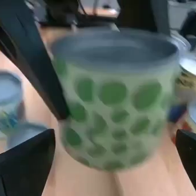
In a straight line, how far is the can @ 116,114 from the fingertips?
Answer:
approx. 3.8 centimetres
